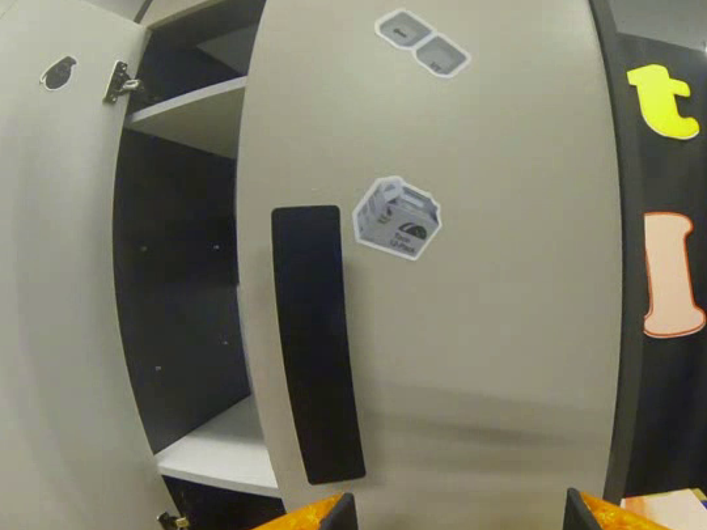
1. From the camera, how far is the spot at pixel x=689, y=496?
Depth: 16.7in.
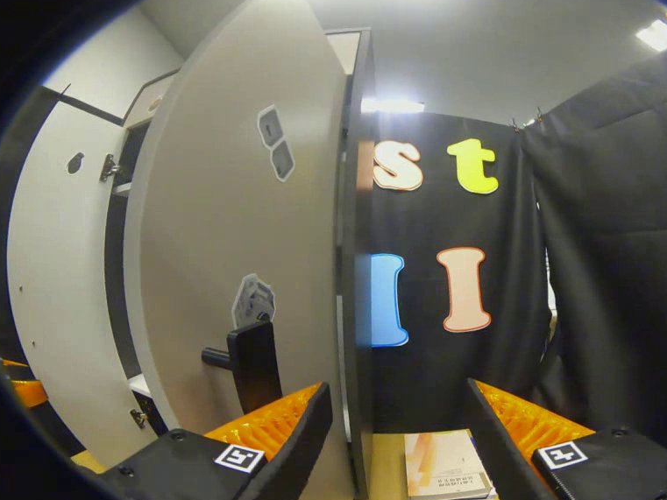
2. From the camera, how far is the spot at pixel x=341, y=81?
Depth: 12.7in.
